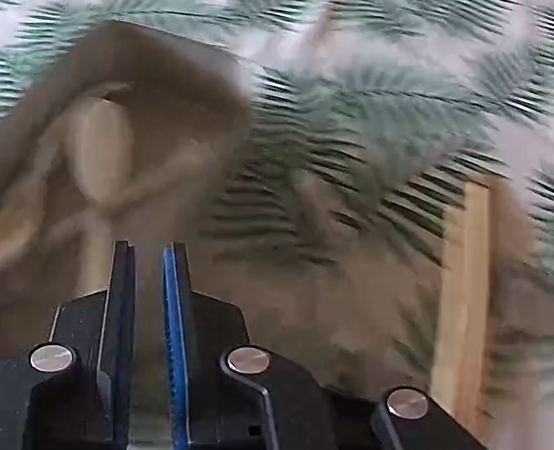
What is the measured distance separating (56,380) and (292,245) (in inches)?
8.29

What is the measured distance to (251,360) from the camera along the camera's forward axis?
8.7 centimetres

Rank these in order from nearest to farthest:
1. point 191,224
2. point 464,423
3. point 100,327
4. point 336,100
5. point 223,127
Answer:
1. point 100,327
2. point 464,423
3. point 191,224
4. point 223,127
5. point 336,100

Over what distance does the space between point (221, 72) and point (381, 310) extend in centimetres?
16.0

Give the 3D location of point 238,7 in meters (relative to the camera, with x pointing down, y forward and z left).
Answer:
(-0.172, 0.381, 0.026)

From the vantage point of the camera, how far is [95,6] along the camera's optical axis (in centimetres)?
37.5

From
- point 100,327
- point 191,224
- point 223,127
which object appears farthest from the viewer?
point 223,127

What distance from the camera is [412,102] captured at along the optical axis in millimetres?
337

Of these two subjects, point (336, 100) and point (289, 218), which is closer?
point (289, 218)

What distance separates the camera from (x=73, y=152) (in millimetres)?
278

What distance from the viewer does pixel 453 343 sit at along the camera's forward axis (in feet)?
0.813

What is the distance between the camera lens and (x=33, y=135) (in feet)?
0.896

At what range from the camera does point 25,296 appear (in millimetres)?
247

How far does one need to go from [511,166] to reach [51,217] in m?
0.289

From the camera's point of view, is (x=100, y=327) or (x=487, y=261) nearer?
(x=100, y=327)

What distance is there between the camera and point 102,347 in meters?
0.086

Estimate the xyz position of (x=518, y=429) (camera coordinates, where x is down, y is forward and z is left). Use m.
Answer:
(0.110, 0.234, -0.132)

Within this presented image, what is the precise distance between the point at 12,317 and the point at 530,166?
1.080ft

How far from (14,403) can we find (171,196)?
0.225m

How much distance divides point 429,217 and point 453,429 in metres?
0.229

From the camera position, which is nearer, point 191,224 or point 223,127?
point 191,224

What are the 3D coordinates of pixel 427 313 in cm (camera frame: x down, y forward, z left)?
(4.9, 26.5, -8.2)

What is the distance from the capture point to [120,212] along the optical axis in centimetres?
27.5
